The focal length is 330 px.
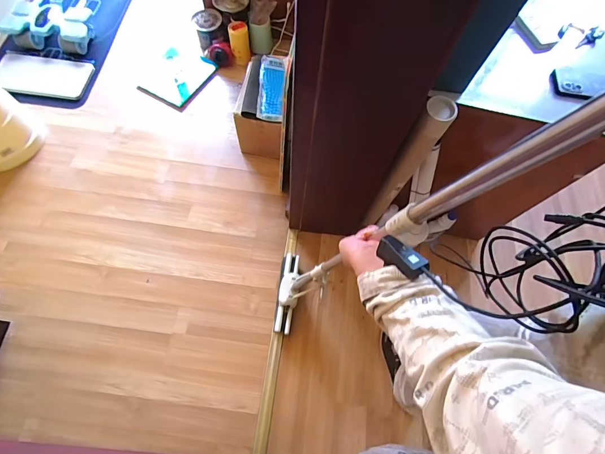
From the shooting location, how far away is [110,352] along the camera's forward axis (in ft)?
3.296

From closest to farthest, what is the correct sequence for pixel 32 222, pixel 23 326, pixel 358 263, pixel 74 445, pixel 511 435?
pixel 511 435 → pixel 358 263 → pixel 74 445 → pixel 23 326 → pixel 32 222

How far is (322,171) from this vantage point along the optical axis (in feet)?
2.798

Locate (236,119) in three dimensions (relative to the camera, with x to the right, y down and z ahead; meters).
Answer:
(-0.226, -0.370, 1.146)

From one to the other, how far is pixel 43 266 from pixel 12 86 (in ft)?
2.841

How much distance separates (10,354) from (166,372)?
19.12 inches

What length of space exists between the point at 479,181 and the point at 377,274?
0.559ft

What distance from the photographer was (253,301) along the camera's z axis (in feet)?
3.562

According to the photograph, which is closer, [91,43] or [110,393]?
[110,393]

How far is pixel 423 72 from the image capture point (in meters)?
0.594

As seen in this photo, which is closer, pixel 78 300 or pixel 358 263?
pixel 358 263

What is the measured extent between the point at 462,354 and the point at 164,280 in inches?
39.22

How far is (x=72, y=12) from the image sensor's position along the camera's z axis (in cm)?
151.4

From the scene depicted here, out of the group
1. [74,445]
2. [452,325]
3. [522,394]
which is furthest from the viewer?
[74,445]

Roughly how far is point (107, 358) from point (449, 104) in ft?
3.739

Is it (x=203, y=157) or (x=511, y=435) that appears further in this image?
(x=203, y=157)

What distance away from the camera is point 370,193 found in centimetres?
90.8

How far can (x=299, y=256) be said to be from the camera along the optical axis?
43.53 inches

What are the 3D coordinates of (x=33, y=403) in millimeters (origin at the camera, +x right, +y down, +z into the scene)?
(-765, 502, 944)

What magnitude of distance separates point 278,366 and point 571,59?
1630mm

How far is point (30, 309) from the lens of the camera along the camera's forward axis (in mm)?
1058

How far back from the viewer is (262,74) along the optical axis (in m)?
1.161

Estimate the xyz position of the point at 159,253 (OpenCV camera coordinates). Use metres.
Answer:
(-0.491, 0.093, 1.142)
